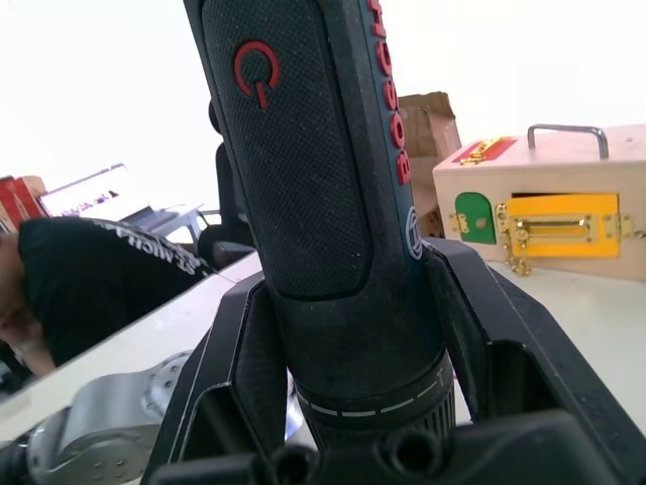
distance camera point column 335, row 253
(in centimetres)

around 7.3 centimetres

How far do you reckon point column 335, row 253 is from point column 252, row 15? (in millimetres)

around 42 millimetres

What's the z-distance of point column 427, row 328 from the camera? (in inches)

around 3.2 inches

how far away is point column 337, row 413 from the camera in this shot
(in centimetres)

around 8.6 centimetres

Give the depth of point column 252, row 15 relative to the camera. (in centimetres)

around 6.4 centimetres

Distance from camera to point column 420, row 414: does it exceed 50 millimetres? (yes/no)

yes

